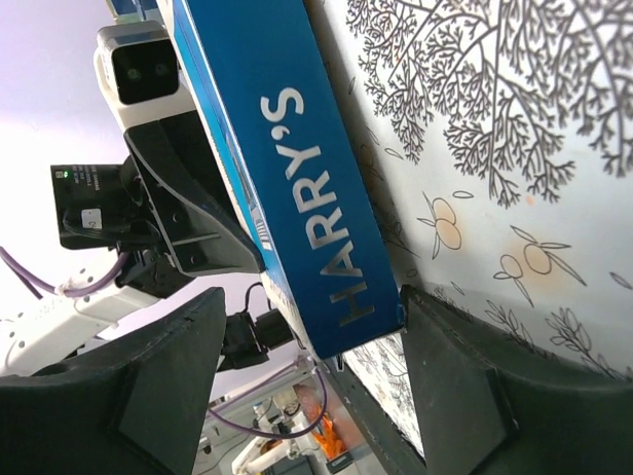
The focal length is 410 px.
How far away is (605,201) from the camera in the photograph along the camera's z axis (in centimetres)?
6.1

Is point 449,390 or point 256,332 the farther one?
point 256,332

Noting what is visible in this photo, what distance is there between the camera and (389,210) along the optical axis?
13.8 cm

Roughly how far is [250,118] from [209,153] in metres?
0.129

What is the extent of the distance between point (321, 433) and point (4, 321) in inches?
31.45

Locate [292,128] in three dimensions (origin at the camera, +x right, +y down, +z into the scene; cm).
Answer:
(-0.8, -3.4, 12.6)

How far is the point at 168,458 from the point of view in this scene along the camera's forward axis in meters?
0.090

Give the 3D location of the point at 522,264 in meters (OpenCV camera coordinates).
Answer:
(0.044, 0.006, 0.085)

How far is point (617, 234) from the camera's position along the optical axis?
0.201 ft

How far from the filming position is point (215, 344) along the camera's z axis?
13.2cm

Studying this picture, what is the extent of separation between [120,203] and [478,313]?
29.2 centimetres

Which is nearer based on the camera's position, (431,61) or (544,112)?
(544,112)

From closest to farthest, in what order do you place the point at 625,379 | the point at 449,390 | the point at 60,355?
the point at 625,379 → the point at 449,390 → the point at 60,355

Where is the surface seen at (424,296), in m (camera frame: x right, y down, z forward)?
(0.035, 0.019, 0.130)

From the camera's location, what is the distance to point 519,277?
87 millimetres

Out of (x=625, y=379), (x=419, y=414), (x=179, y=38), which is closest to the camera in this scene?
(x=625, y=379)

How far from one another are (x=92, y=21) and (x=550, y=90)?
977 mm

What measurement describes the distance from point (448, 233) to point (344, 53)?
62 millimetres

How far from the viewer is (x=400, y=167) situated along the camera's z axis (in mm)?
118

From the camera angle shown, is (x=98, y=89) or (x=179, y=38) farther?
(x=98, y=89)

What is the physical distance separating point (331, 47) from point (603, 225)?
9.7 cm

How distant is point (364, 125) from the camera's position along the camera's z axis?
131 mm

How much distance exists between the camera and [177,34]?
150 mm
